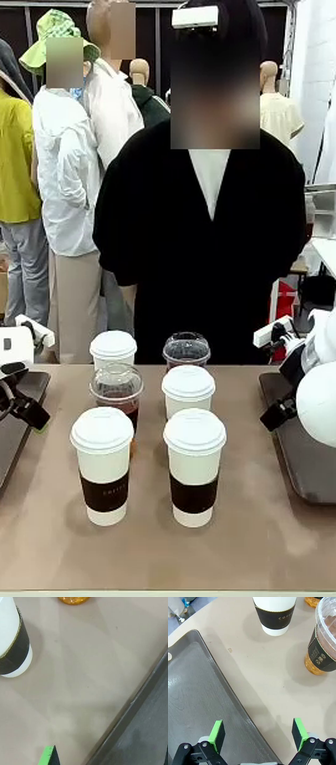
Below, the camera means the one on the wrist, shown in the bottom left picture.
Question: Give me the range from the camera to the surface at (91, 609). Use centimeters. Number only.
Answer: 27.8

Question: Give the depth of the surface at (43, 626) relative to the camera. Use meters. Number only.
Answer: 0.271

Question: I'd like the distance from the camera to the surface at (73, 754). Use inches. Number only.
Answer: 9.2

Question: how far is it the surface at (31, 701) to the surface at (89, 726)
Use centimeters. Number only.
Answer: 8.4

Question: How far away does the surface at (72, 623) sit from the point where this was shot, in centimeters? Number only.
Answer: 27.2

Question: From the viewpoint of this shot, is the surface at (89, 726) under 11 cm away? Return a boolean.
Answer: False

